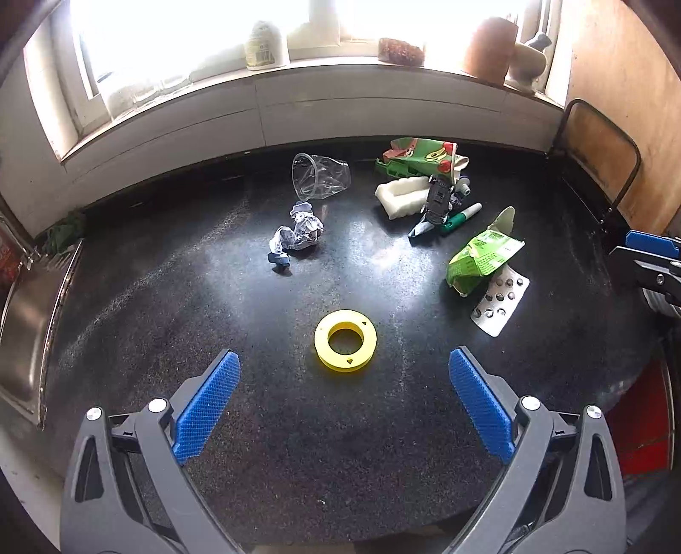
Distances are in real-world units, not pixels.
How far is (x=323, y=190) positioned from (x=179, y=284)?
9.24 inches

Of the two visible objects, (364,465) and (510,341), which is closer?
(364,465)

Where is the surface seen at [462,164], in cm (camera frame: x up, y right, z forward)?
(16.5, 17.8, 33.3)

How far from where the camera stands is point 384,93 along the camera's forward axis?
346 millimetres

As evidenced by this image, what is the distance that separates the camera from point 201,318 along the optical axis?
26.4 cm

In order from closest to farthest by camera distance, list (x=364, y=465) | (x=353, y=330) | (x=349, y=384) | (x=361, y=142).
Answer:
(x=364, y=465) → (x=349, y=384) → (x=353, y=330) → (x=361, y=142)

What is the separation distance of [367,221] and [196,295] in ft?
0.786

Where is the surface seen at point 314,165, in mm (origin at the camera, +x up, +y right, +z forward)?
(146, -36, 322)

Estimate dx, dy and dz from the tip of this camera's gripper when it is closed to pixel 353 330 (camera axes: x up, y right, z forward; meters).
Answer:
(-0.017, 0.012, 0.121)

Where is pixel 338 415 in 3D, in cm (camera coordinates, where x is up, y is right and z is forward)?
(-12.5, -0.3, 21.2)

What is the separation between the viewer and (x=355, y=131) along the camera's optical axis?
40.1 cm

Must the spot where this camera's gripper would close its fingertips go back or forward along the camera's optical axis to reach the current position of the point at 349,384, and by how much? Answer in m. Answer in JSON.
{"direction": "forward", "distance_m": 0.098}

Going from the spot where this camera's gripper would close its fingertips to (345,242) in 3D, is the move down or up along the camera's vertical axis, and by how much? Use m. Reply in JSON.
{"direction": "up", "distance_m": 0.077}

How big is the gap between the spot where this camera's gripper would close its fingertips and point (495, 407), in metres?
0.082

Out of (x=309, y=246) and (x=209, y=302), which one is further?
(x=309, y=246)

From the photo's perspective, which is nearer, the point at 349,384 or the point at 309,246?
the point at 349,384

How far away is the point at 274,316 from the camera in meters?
0.268

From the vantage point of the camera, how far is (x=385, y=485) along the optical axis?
17.2 cm

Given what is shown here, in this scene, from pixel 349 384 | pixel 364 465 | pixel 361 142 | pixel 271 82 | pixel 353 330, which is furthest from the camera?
pixel 361 142

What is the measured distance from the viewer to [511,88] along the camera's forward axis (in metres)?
0.325

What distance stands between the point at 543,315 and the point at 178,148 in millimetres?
613

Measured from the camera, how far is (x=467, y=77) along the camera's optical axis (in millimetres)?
317

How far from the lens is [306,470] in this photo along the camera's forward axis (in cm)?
18.2

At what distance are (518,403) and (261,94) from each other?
1.460 ft

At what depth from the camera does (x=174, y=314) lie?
0.870 ft

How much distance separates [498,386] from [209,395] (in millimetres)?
107

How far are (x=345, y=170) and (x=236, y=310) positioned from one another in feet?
0.798
